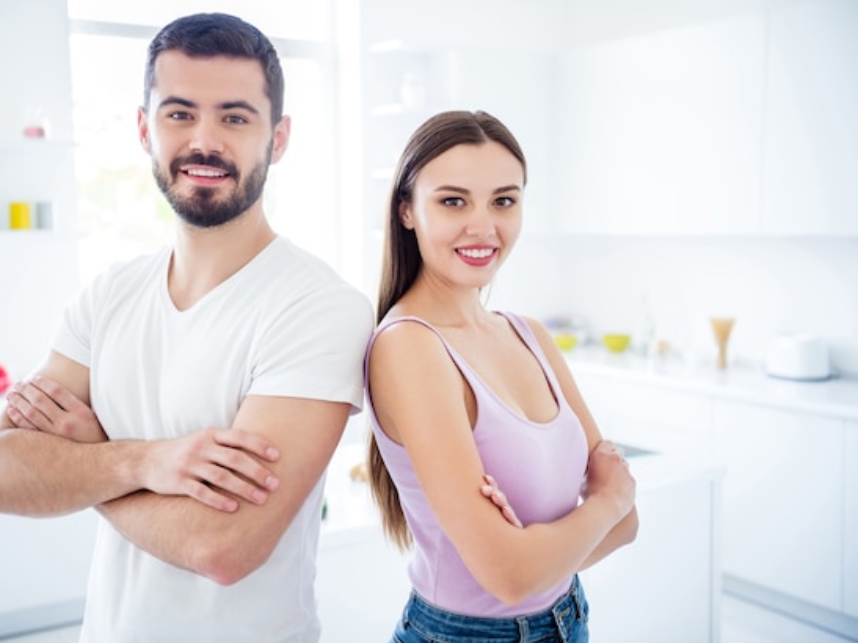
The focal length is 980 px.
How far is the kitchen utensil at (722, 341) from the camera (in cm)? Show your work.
Opposite edges: (722, 317), (722, 369)
Physical size ≈ 24.2 cm
Size in pixels = 369 - 317 = 52 px
Distance = focal length * physical size / size in pixels = 980 * 24.2 / 52 = 456.1 cm
